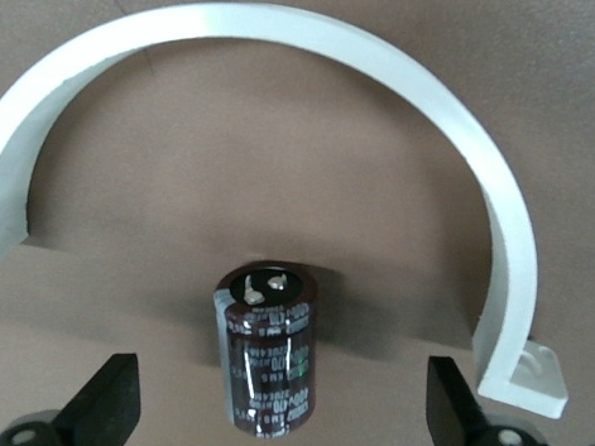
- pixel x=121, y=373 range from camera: 0.142 m.
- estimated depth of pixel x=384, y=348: 0.170 m.
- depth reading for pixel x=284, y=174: 0.145 m.
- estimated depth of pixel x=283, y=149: 0.142 m.
